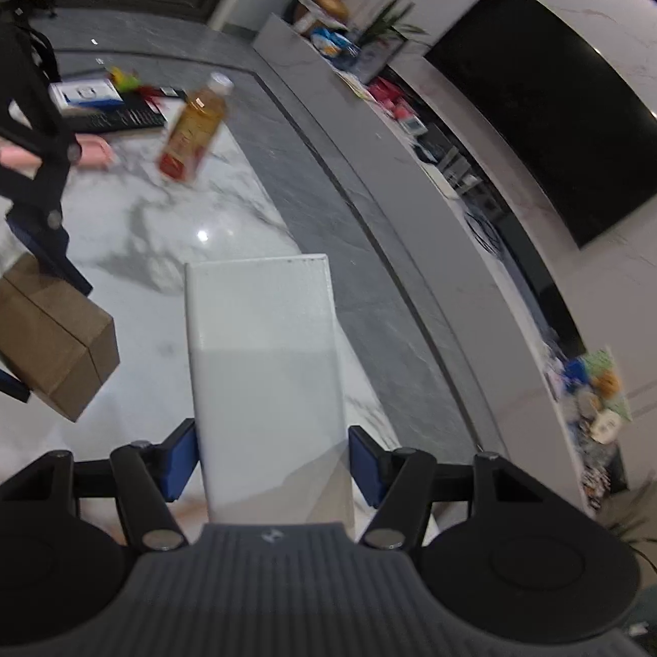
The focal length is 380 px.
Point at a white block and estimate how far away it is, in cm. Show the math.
Position in the image: (262, 322)
Endpoints: (194, 406), (342, 393)
Size in pixels = √((342 − 194)² + (406 − 393)²) = 149 px
Actual size ≈ 5.1 cm
Depth = focal length × actual size ÷ size in pixels = 380 × 5.1 ÷ 149 = 13.0 cm
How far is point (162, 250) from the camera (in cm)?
49.1
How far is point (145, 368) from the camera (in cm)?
41.1
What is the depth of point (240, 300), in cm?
12.8
